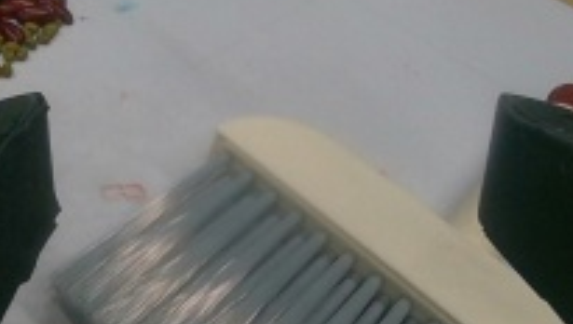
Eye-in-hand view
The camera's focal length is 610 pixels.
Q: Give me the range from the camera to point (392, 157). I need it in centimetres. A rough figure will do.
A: Roughly 25 centimeters.
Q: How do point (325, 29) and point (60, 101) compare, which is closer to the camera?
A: Point (60, 101).
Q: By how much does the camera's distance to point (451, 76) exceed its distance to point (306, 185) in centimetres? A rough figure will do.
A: Roughly 11 centimeters.
